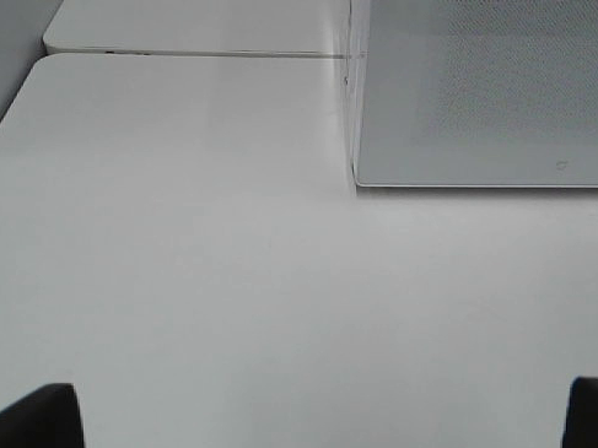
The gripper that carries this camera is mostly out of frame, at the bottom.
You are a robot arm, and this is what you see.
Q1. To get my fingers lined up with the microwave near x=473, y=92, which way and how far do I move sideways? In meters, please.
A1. right 0.111

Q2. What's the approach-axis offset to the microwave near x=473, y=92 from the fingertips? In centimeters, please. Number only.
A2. 35.7

